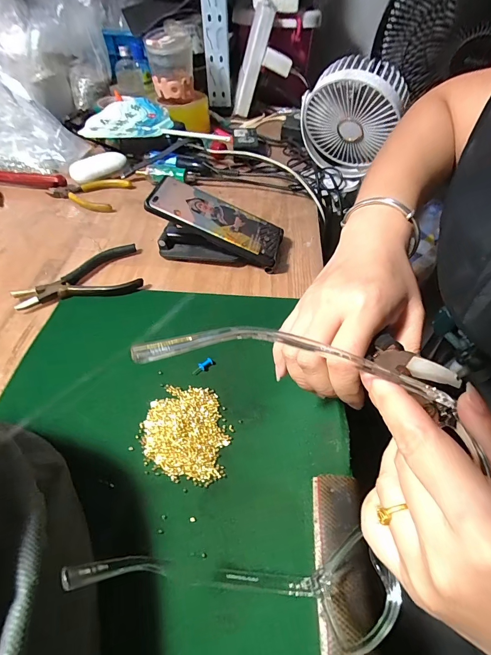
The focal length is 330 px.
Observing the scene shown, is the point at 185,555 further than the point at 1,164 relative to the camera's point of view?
No

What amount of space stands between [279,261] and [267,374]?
17.2 centimetres

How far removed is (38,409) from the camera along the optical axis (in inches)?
11.46

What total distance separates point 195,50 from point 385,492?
2.756 feet

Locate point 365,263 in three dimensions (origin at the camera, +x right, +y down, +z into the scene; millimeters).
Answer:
(74, -39, 204)

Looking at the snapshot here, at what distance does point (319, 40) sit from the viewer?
0.843m

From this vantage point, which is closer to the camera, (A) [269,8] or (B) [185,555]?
(B) [185,555]

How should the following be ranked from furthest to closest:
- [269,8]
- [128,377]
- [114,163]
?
[269,8], [114,163], [128,377]

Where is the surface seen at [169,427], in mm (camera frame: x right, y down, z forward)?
(-64, 86, 274)

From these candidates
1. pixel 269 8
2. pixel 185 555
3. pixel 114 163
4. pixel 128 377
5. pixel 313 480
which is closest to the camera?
pixel 185 555

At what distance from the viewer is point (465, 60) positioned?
2.149 feet

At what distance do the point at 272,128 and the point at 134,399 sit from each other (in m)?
0.682

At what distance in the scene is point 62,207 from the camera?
20.18 inches

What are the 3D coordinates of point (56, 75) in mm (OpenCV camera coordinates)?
(-363, -480, 664)

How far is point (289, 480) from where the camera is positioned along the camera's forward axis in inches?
10.00

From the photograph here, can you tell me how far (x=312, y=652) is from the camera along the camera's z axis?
0.189 m

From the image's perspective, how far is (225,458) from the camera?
264 mm

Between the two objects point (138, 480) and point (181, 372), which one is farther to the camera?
point (181, 372)

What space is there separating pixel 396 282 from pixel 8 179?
2.016 feet

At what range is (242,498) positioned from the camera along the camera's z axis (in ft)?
0.807

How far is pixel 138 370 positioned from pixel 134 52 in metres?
0.698

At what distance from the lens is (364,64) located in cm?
43.0

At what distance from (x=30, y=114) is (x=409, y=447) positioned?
690mm
